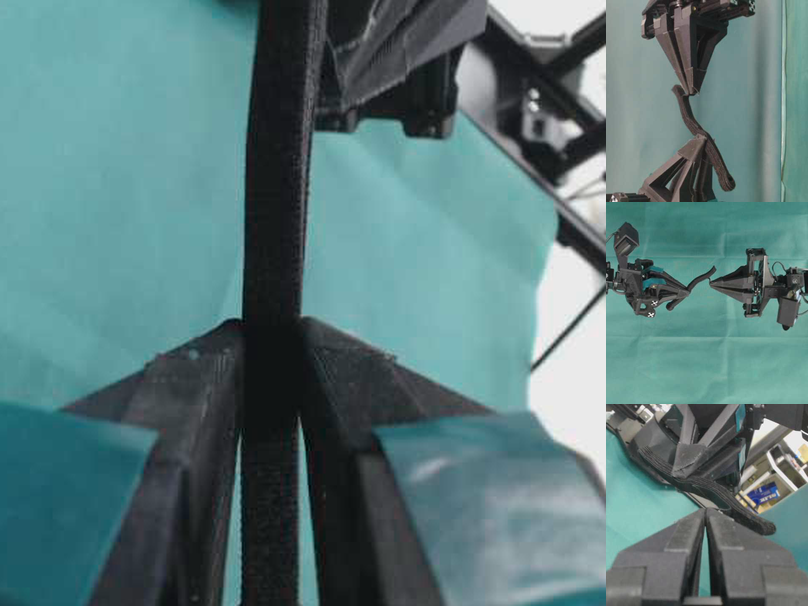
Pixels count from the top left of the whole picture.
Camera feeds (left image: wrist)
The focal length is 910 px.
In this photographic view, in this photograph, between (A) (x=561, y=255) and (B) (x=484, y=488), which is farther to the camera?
(A) (x=561, y=255)

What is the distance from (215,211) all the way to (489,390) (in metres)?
0.21

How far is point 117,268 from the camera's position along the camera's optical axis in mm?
402

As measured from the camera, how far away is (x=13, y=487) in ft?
0.24

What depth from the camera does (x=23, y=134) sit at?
0.40m

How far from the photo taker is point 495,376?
56.9 centimetres

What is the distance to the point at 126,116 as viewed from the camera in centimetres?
45.4

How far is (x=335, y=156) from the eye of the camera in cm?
56.2

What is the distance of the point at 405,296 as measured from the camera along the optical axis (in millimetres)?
543

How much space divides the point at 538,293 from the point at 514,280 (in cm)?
3.0

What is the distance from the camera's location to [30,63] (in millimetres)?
426

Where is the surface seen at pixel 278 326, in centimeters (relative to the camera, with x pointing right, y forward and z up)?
(-0.4, 14.6, -0.4)

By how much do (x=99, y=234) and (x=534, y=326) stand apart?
0.34 m

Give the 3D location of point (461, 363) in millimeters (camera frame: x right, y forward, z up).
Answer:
(95, 549, -36)

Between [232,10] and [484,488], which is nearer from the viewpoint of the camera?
[484,488]

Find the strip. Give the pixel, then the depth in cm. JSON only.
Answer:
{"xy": [280, 187], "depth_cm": 14.2}

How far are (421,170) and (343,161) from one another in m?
0.08

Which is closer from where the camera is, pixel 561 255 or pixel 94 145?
pixel 94 145
